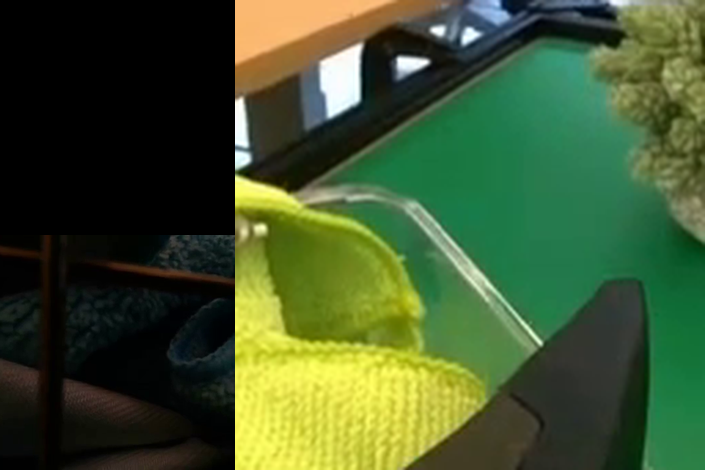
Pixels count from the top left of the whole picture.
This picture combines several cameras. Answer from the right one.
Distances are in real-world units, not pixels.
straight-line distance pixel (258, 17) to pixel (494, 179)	32.1 cm.
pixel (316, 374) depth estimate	15.1 cm.
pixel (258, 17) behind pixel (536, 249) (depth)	28.9 cm.
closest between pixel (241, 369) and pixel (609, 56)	Pixel (241, 369).
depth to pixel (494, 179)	52.8 cm.
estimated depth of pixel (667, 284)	42.4 cm.
